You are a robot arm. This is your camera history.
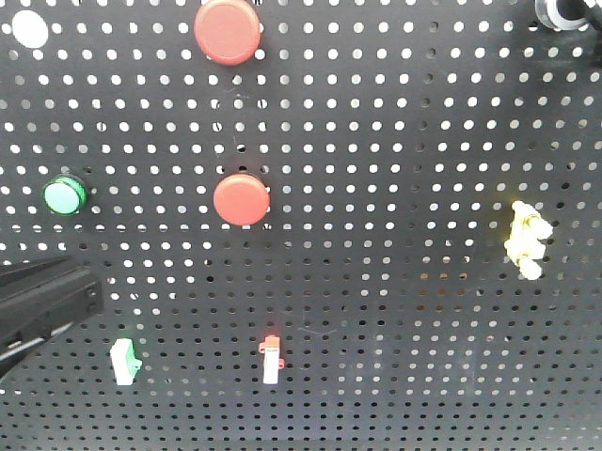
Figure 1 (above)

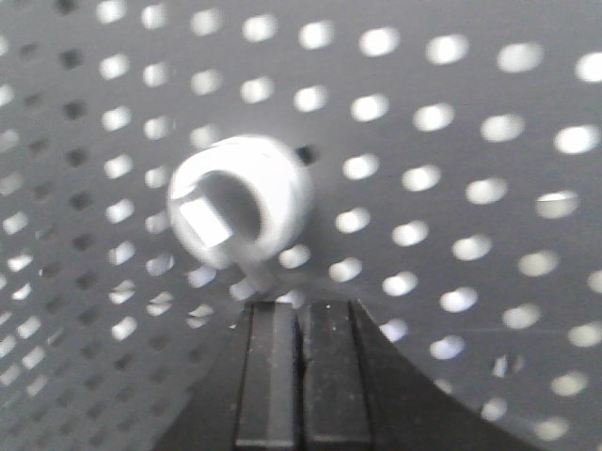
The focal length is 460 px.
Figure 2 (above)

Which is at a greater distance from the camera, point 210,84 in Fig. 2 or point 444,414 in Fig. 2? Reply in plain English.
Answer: When point 210,84 in Fig. 2 and point 444,414 in Fig. 2 are compared by camera distance, the farther is point 210,84 in Fig. 2.
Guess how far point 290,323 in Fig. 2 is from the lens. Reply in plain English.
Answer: Point 290,323 in Fig. 2 lies at roughly 0.100 m from the camera.
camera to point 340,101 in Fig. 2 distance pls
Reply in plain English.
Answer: From where the picture was taken, point 340,101 in Fig. 2 is about 0.137 m away.
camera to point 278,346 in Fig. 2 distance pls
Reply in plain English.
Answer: Point 278,346 in Fig. 2 is at a depth of 0.091 m.
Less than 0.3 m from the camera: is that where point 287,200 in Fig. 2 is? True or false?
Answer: True.
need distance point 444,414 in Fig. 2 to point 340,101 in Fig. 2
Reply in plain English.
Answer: Point 444,414 in Fig. 2 and point 340,101 in Fig. 2 are 0.094 m apart.
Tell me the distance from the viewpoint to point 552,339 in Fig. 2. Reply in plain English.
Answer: The distance from the camera to point 552,339 in Fig. 2 is 0.137 m.
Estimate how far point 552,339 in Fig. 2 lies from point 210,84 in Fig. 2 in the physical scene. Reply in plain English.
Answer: Between point 210,84 in Fig. 2 and point 552,339 in Fig. 2, the distance is 0.128 m.
